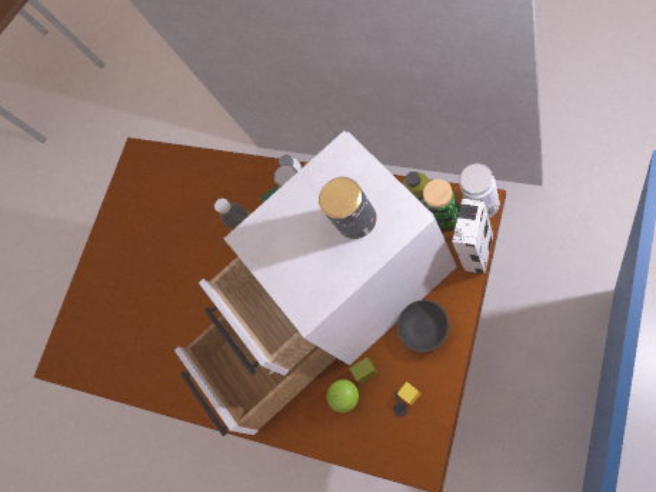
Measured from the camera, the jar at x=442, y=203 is 1.33m away.
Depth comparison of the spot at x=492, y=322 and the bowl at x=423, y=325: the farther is the spot at x=492, y=322.
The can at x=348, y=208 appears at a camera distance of 1.11m.
